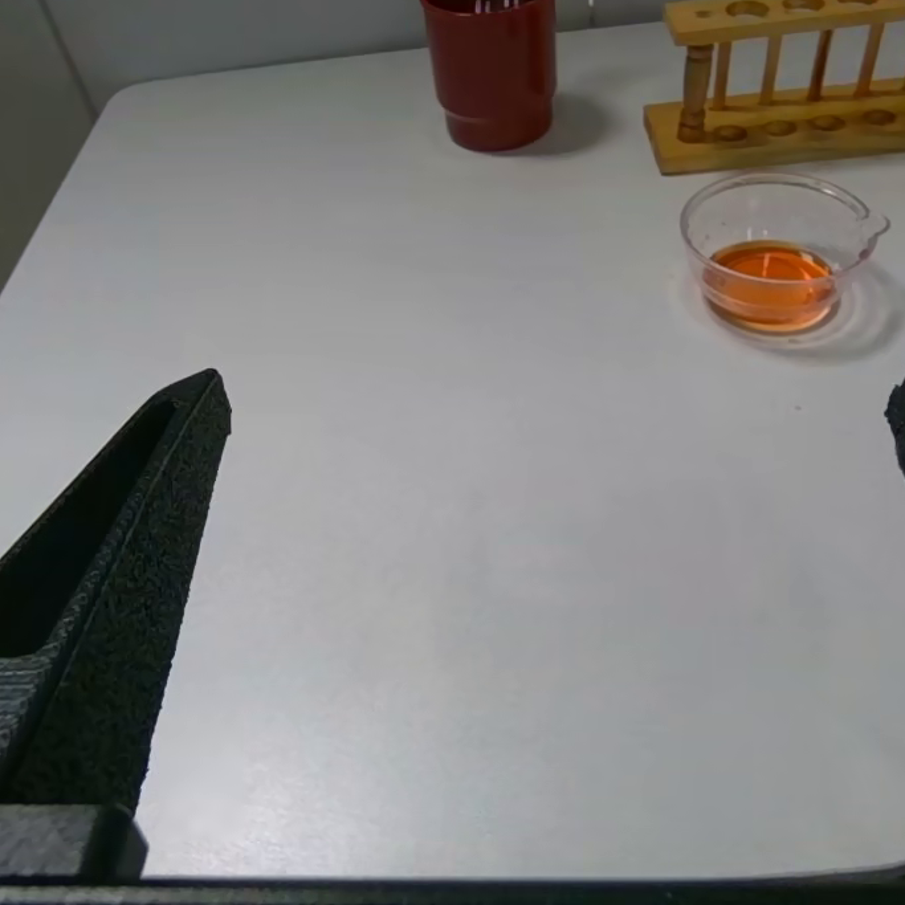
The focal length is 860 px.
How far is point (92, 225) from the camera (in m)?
0.533
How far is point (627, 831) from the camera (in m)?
0.259
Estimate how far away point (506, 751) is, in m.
0.280
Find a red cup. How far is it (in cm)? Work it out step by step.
Position in the image: (506, 52)
Edge pixels: (430, 57), (553, 55)
Size in the image = √((553 − 430)² + (57 − 55)²) = 123 px
Actual size ≈ 7.4 cm
Distance from the camera = focal length × actual size ÷ size in the image = 860 × 7.4 ÷ 123 = 51.7 cm
